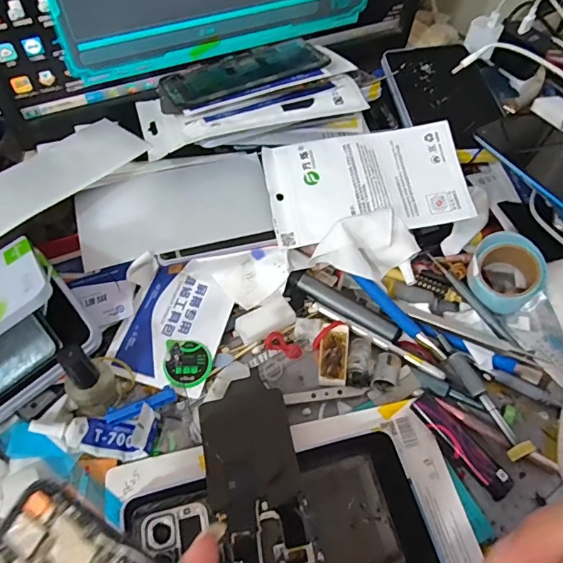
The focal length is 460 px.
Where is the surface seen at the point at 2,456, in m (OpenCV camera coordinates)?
(-0.193, 0.120, 0.319)

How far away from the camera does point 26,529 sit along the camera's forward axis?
0.188m

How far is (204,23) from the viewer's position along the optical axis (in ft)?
1.397

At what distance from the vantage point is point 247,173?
1.376 feet

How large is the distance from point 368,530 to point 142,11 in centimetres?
44.7

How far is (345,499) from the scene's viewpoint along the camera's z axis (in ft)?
1.014

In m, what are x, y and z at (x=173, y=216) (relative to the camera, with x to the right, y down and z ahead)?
(-0.095, -0.058, 0.399)

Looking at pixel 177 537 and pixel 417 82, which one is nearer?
pixel 177 537

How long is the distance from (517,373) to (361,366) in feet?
0.424

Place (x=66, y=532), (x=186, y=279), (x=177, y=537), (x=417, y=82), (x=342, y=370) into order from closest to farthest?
(x=66, y=532)
(x=177, y=537)
(x=342, y=370)
(x=186, y=279)
(x=417, y=82)

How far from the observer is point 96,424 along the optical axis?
334 millimetres

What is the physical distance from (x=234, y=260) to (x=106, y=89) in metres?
0.211

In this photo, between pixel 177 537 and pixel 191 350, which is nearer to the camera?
pixel 177 537

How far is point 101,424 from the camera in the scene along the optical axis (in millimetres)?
336

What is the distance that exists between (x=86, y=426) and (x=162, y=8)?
35.8 centimetres

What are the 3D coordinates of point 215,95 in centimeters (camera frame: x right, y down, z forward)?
(-5.9, -16.7, 40.5)

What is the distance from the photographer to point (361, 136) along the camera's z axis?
1.401ft

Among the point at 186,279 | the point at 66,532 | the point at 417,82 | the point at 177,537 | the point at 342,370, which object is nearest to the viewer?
the point at 66,532

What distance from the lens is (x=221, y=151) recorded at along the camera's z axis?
1.432ft

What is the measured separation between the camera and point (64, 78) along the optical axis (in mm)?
406

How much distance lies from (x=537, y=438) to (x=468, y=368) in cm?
6.9

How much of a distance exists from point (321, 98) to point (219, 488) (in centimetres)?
33.4

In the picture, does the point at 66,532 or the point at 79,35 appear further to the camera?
the point at 79,35
